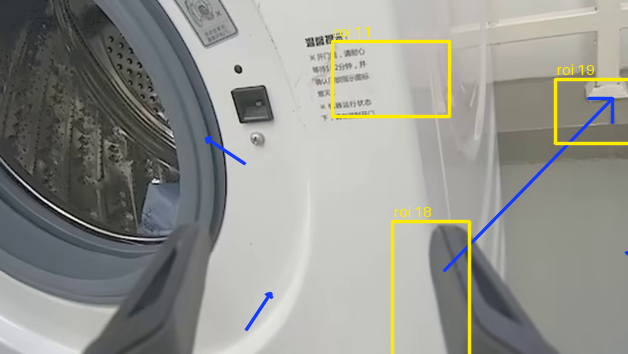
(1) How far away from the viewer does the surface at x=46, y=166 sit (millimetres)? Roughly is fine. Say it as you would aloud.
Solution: Five hundred ninety-two millimetres
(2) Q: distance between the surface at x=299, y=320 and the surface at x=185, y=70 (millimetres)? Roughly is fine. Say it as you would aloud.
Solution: One hundred seventy-nine millimetres
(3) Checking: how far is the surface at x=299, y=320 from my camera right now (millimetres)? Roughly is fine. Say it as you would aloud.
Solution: Three hundred seventy-nine millimetres
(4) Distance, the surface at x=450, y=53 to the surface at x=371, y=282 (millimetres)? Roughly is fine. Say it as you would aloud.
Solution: One hundred sixty millimetres
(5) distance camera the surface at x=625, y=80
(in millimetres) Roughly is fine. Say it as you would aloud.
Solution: One thousand seventy-eight millimetres
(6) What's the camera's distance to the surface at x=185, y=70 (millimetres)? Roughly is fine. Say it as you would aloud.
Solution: Three hundred thirty-one millimetres
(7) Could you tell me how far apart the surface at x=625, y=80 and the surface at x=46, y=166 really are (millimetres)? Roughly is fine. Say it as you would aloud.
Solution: One thousand twenty-seven millimetres
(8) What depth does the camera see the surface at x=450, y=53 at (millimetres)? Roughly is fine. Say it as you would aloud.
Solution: Three hundred seventy-three millimetres
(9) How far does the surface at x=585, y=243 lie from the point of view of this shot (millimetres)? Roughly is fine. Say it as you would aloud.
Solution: Eight hundred twenty-eight millimetres
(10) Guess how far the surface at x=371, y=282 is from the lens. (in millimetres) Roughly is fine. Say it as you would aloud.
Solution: Three hundred forty-two millimetres
